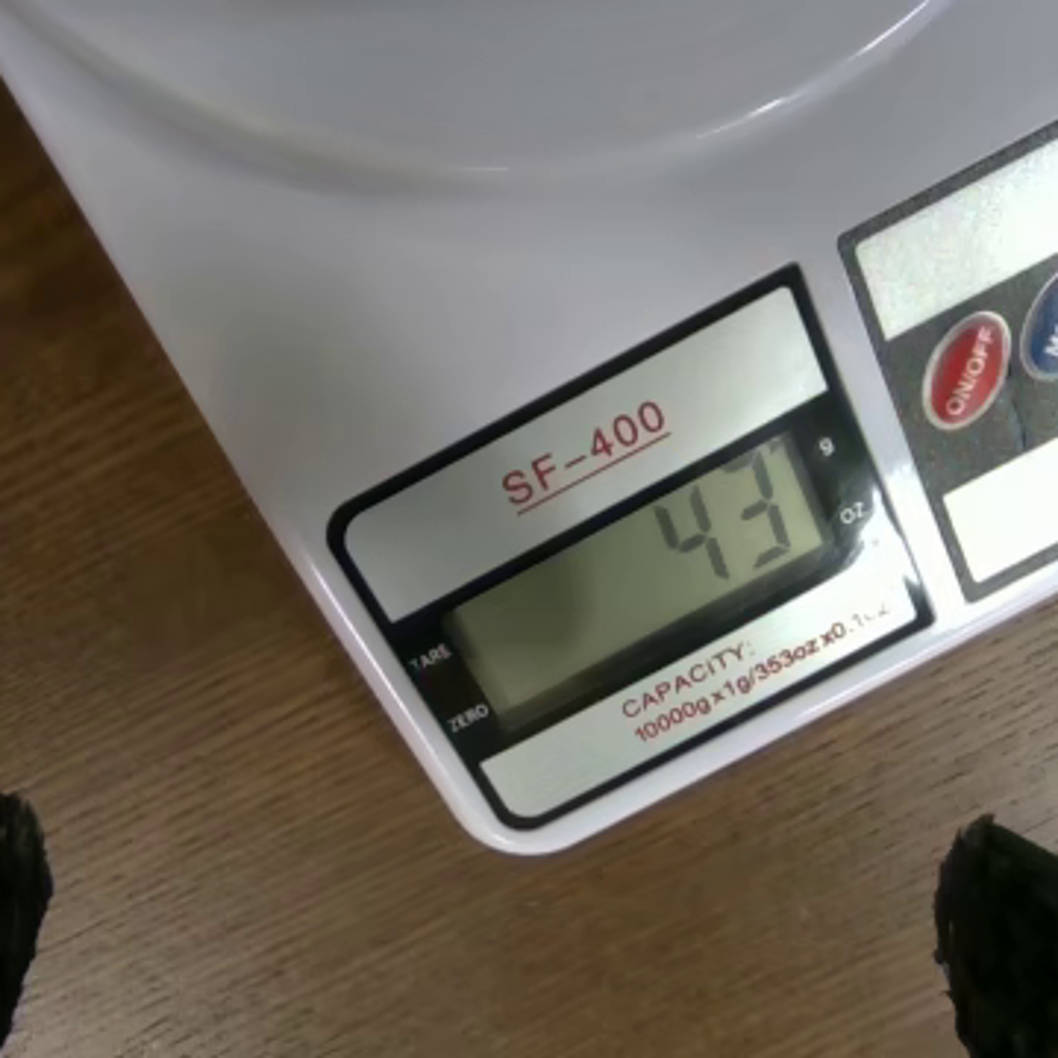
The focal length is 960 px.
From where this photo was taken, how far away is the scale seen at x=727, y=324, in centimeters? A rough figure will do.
12 cm or so.
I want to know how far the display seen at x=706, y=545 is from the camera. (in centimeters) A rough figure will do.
Maybe 13 cm.
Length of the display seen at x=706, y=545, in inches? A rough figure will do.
That's around 2 in.
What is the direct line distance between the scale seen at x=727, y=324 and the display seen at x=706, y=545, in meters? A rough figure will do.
That's roughly 0.03 m.
